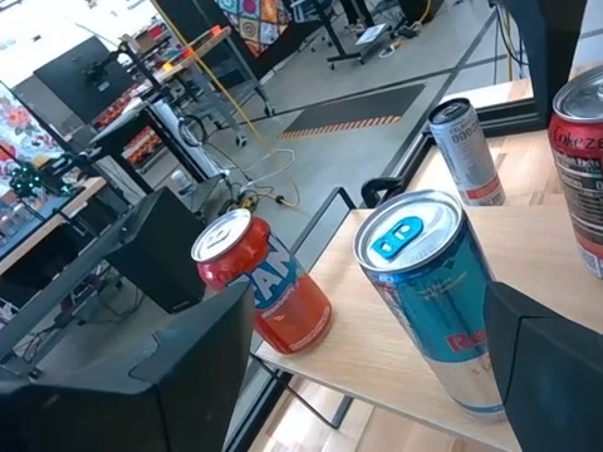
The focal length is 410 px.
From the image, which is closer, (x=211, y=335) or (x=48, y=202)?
(x=211, y=335)

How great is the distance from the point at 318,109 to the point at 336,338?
3.72 metres

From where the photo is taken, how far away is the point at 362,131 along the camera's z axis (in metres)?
3.03

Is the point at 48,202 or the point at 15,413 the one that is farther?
the point at 48,202

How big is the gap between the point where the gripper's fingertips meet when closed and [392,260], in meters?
0.07

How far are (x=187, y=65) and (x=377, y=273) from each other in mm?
3961

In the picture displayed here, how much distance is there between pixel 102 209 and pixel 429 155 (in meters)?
2.64

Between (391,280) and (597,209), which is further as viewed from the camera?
(597,209)

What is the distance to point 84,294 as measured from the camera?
10.119 feet

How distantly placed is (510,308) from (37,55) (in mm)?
4826

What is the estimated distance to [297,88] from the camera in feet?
15.38

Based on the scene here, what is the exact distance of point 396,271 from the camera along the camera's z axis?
16.6 centimetres

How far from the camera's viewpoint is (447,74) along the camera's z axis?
294.0 centimetres

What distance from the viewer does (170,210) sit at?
2.64 meters

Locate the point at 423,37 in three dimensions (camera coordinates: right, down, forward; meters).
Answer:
(1.158, -1.783, 3.774)

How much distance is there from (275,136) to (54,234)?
2069 mm

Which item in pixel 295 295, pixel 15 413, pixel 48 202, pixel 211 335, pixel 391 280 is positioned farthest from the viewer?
pixel 48 202

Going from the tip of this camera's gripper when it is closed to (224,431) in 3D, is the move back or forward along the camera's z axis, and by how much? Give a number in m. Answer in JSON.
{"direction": "back", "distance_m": 0.024}

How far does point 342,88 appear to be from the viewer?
3918mm

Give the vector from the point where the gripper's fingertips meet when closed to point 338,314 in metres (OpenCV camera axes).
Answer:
(0.016, 0.057, 0.242)

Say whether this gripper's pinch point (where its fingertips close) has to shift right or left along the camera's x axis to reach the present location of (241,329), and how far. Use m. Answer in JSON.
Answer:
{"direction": "left", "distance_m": 0.030}

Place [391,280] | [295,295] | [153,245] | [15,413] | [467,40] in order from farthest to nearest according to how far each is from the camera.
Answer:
[467,40] > [153,245] > [295,295] > [391,280] > [15,413]

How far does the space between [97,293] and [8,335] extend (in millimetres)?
783

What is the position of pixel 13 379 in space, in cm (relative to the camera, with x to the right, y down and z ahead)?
(-167.1, 89.5, 243.6)

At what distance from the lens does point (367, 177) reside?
2.51 meters

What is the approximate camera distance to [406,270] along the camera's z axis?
16.3 cm

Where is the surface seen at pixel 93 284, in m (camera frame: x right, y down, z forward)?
(-1.553, 0.439, 3.127)
